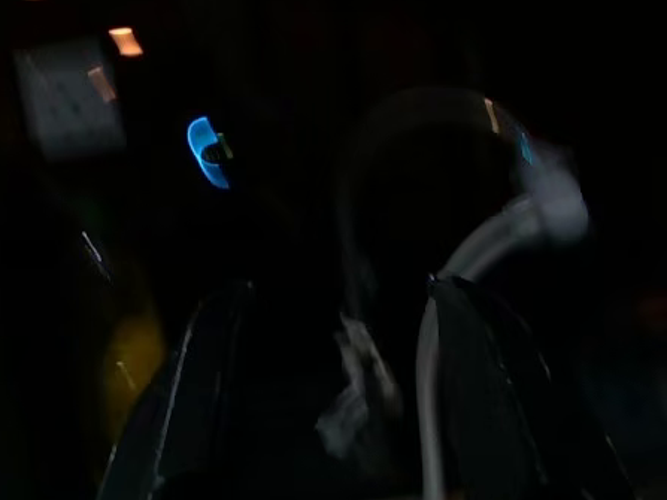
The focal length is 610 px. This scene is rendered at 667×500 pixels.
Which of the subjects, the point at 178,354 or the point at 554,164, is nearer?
the point at 178,354

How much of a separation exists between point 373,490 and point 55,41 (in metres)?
0.477

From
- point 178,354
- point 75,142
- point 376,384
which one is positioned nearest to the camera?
point 178,354

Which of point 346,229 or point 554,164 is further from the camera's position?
point 346,229

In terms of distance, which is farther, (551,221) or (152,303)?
(152,303)

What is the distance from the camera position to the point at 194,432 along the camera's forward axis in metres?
0.071

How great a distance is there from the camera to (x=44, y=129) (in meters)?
0.533

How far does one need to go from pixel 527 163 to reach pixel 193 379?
370 millimetres

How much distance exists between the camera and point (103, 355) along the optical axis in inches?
19.98

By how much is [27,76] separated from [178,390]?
0.550m

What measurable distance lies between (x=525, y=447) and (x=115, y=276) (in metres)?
0.460

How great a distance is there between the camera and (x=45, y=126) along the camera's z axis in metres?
0.532

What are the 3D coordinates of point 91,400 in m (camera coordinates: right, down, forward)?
(-0.209, 0.130, 0.516)

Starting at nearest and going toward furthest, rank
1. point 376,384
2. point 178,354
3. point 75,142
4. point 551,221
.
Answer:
point 178,354 → point 551,221 → point 376,384 → point 75,142

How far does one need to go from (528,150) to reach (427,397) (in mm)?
194

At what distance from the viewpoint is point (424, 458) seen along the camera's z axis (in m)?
0.472

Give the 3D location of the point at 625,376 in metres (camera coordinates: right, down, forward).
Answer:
(0.229, 0.099, 0.498)

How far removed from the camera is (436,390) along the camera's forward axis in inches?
18.59

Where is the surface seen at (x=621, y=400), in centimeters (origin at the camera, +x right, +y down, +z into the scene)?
(22.8, 11.9, 50.3)

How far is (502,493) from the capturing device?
7.5cm

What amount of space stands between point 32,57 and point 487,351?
56.4cm

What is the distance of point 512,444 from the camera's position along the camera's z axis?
7.5 cm

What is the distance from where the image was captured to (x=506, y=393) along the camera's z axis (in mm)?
79
